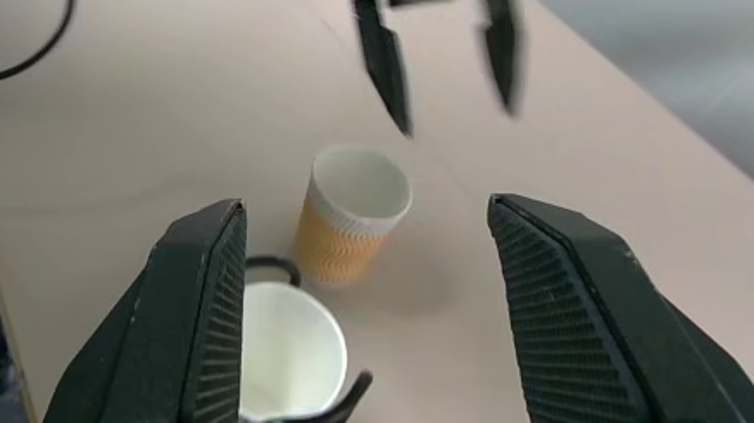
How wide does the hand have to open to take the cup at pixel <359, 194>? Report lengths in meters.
Roughly 0.057 m.
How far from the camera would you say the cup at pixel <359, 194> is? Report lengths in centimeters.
Roughly 45.4 cm.
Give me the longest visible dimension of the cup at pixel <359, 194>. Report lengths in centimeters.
Roughly 9.4 cm.
